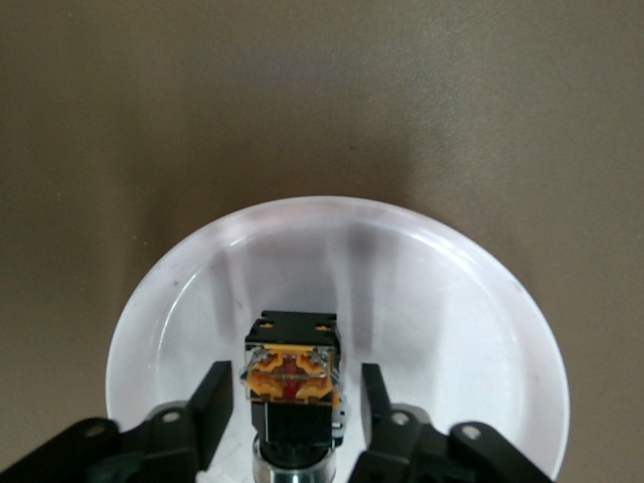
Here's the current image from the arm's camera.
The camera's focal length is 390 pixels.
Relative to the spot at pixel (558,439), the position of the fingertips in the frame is higher.
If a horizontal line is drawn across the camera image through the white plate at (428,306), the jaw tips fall below it.
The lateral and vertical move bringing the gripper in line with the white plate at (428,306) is 2.0 inches to the right and 1.4 inches up.
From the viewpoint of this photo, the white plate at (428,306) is 6.1 inches away.
